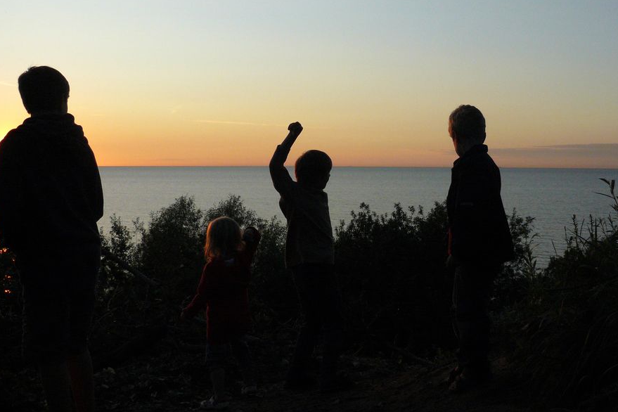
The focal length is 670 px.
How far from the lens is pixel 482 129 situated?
4772 mm

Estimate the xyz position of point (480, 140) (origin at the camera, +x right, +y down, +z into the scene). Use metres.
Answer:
(1.22, -0.46, 4.74)

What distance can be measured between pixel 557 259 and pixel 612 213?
74 cm

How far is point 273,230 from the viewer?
26.2 metres

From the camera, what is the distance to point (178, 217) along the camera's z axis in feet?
97.9

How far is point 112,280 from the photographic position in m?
8.31

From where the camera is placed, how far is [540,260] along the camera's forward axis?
16418mm

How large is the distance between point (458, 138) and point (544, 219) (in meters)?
53.4

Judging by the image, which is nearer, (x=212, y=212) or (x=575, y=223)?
(x=575, y=223)

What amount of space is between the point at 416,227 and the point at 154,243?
466cm

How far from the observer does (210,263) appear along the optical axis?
17.8ft

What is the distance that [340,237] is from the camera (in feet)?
39.3

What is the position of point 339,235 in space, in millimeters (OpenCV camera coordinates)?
(552, 547, 12184)

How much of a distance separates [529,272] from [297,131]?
6.78ft

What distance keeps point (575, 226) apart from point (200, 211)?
29.8 meters

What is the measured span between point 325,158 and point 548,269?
1.93 meters

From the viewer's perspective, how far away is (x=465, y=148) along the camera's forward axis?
15.5ft

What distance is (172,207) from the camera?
111 ft

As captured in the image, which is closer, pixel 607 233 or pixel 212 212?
pixel 607 233

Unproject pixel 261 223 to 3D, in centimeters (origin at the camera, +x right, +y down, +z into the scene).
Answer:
(-212, 78, 2999)
